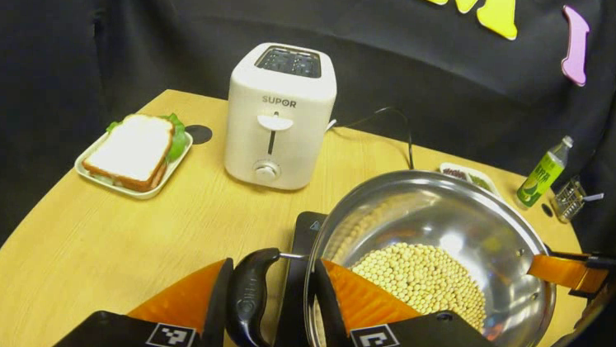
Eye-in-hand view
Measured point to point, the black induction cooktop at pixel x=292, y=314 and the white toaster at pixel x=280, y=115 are 20.7 centimetres apart.
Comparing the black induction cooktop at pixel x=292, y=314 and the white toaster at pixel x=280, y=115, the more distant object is the white toaster.
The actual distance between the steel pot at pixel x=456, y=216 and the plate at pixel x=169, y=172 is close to 32.9 centimetres.
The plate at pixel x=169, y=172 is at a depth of 29.0 centimetres.
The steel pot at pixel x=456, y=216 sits 23.8 centimetres from the camera.
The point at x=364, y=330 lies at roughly 7.6 centimetres from the camera.
